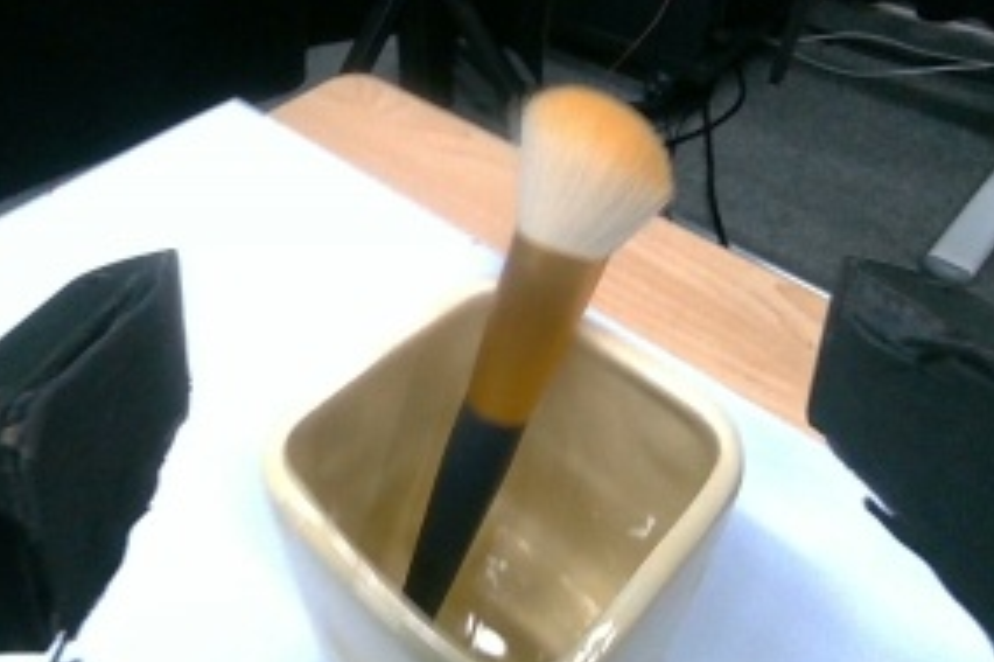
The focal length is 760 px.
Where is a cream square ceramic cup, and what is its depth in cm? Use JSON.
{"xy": [568, 600], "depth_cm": 23.4}
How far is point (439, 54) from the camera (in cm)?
145.2
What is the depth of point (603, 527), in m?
0.21
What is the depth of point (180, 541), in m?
0.26
